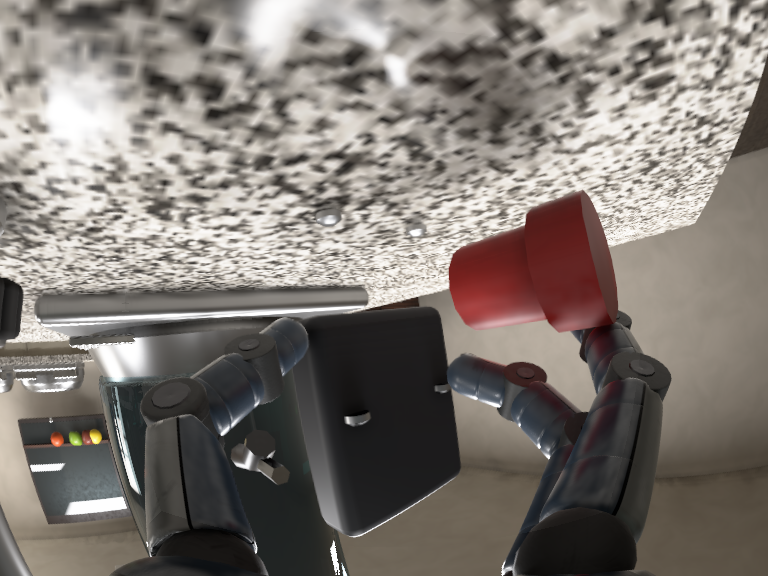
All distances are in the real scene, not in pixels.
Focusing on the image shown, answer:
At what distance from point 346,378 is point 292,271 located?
6.23 inches

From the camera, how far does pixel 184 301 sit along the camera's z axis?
0.863 feet

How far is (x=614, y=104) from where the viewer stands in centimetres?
8.2

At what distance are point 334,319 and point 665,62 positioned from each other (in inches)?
6.29

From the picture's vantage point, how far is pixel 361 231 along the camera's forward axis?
0.20m

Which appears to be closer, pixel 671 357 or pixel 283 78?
pixel 283 78

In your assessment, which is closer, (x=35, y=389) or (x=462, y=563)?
(x=35, y=389)

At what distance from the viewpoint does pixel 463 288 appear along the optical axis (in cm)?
11.1

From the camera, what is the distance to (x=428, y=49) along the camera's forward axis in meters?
0.06

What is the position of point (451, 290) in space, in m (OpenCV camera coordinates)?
(0.024, 0.001, 0.115)

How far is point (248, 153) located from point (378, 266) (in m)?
0.22

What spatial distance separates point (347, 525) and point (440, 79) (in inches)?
6.82

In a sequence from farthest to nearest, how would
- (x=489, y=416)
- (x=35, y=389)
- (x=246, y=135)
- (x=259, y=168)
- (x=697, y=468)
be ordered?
(x=489, y=416)
(x=697, y=468)
(x=35, y=389)
(x=259, y=168)
(x=246, y=135)

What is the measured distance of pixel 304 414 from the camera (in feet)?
0.46

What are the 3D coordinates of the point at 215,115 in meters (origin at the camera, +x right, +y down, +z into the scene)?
(-0.045, -0.046, 0.072)

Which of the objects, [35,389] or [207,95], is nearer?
[207,95]

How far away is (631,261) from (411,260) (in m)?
3.31

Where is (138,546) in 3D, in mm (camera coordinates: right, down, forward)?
(-2662, 2803, 2063)

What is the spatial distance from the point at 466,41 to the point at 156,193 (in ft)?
0.38

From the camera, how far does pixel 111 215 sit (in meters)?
0.10

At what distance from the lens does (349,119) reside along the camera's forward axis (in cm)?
8.8

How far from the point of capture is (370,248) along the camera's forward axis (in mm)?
240

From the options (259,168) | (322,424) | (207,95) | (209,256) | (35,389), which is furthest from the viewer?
(35,389)
